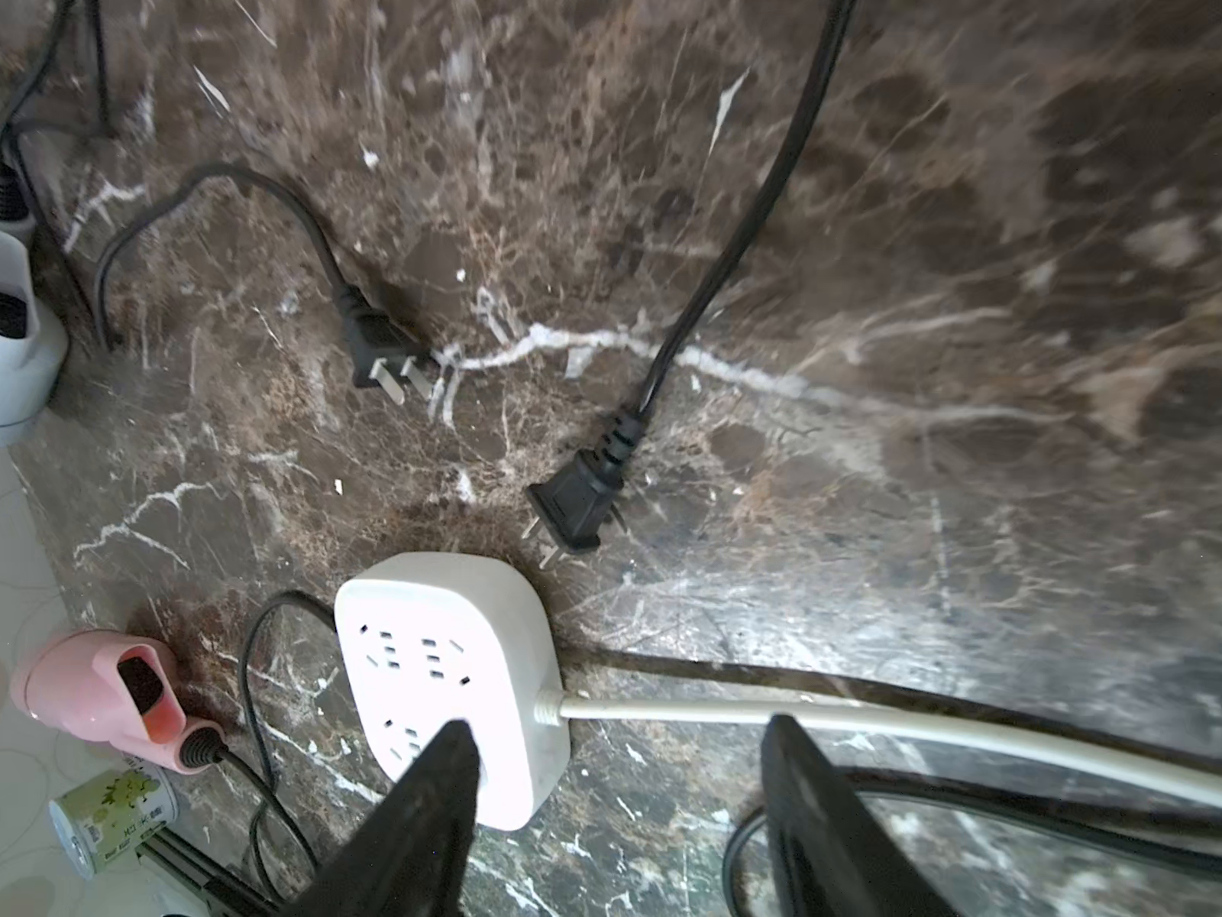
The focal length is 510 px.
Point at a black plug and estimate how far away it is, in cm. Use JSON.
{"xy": [385, 348], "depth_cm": 18.4}
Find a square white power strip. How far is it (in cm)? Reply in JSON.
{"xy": [441, 619], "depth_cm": 18.7}
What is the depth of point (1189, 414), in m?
0.106
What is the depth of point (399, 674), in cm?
20.8
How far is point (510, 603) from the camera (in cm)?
18.7
